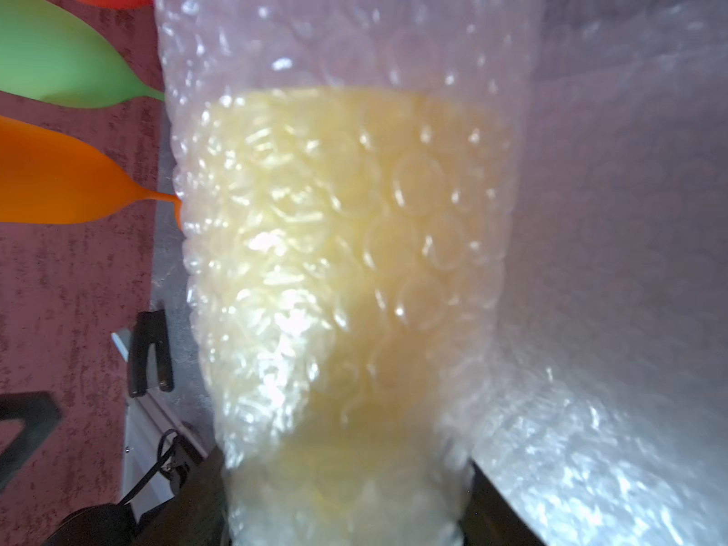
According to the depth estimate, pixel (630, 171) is 12 cm from the camera.
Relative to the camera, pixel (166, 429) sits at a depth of 41 cm.
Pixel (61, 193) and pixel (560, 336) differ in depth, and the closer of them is pixel (560, 336).
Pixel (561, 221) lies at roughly 13 cm from the camera.
